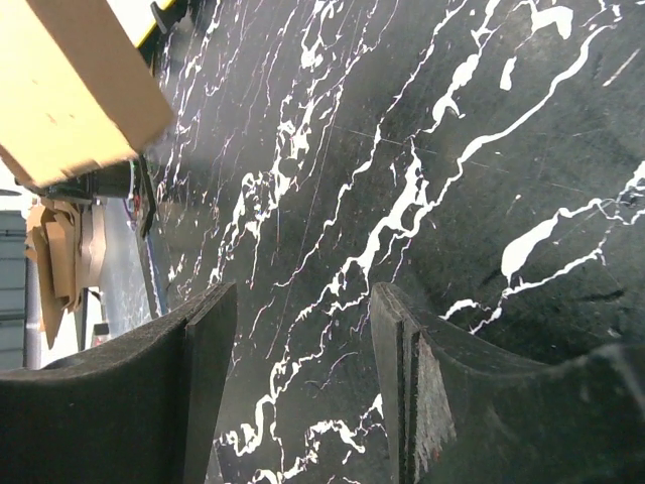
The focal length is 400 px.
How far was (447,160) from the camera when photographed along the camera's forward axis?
16.5 centimetres

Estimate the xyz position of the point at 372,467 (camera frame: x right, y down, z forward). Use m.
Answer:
(0.025, 0.112, 0.199)

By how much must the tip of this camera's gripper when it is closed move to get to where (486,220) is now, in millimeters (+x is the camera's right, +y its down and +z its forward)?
(70, -26, 2)

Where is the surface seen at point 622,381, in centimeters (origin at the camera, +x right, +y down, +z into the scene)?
(2.8, 1.3, 3.6)

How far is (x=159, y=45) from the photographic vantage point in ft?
1.81

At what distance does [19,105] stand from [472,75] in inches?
9.73

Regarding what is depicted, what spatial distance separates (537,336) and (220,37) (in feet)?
1.21

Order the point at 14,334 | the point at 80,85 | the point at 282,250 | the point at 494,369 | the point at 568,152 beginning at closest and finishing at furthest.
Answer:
1. the point at 494,369
2. the point at 568,152
3. the point at 80,85
4. the point at 282,250
5. the point at 14,334

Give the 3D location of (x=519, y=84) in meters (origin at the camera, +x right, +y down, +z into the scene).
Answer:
(0.071, -0.058, 0.141)

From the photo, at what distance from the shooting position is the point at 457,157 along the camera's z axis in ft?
0.53

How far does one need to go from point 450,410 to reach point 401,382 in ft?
0.14

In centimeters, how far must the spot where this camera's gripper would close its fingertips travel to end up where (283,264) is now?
12.3

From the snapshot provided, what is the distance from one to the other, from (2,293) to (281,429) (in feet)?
8.64

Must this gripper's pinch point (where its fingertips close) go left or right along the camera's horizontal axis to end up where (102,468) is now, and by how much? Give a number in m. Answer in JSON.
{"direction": "left", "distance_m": 0.029}

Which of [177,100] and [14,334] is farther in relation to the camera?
[14,334]

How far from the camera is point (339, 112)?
0.23 m

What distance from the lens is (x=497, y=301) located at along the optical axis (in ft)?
0.48

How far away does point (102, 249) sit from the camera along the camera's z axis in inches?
37.44

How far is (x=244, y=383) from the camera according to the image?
0.32 metres

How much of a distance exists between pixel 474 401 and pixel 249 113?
0.979 ft

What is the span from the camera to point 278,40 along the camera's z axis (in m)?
0.28

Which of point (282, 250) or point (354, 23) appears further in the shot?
point (282, 250)

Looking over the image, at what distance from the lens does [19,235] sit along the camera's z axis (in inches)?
97.25

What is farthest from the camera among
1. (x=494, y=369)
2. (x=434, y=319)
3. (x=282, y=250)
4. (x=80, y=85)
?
(x=282, y=250)

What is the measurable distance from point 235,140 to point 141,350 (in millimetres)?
282

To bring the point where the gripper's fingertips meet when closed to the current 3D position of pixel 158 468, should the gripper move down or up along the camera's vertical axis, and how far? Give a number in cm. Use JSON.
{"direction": "down", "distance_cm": 3.0}

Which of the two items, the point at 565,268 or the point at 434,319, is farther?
the point at 565,268
